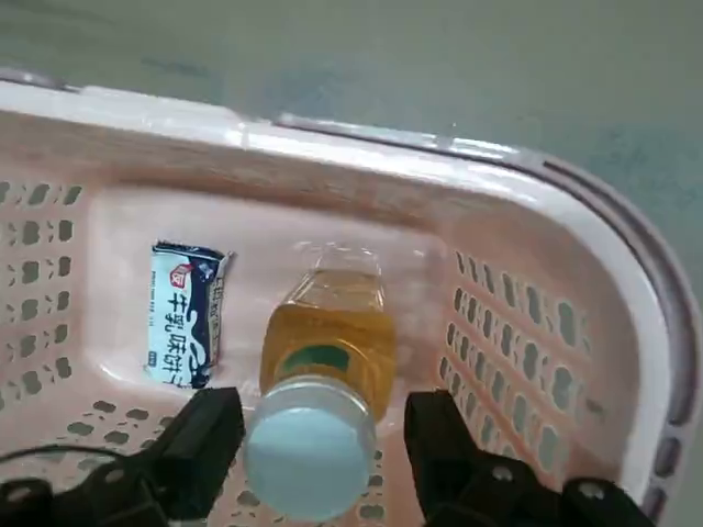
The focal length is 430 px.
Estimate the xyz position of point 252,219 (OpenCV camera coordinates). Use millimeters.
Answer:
(-65, -31, 270)

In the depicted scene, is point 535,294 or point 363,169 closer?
point 363,169

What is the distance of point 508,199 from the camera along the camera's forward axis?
0.103m

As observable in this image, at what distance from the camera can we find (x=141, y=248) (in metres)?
0.275

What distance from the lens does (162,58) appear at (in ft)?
0.857

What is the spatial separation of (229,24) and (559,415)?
271 millimetres

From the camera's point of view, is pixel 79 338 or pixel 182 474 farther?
pixel 79 338

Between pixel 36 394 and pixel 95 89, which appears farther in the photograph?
pixel 36 394

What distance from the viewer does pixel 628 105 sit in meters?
0.257

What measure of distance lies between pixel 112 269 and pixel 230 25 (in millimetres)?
172

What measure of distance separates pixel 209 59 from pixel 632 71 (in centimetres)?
25.8

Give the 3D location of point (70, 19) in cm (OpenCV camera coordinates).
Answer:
(-17.5, -15.3, 25.9)

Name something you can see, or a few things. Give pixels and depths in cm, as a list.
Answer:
- pink basket (438, 154): 10.3 cm
- packet (186, 313): 25.8 cm

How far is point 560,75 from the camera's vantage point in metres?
0.256

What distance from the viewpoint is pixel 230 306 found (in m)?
0.280

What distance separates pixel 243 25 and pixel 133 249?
0.157 m

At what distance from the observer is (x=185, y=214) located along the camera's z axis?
270 millimetres

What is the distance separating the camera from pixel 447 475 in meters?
0.097
